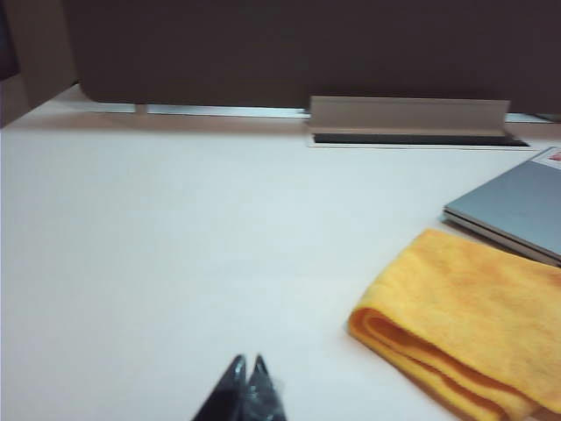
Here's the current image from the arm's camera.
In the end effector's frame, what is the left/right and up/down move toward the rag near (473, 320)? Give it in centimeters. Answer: The gripper should go 14.9 cm to the right and 14.1 cm down.
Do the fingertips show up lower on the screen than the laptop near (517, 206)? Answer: Yes.
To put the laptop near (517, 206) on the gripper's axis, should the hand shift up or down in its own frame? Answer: Shift down.
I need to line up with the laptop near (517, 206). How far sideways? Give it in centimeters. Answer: Should be 26.4 cm to the right.
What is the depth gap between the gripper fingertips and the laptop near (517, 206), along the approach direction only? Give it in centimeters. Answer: 33.4 cm.
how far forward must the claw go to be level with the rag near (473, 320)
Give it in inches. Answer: 6.4 in ahead.
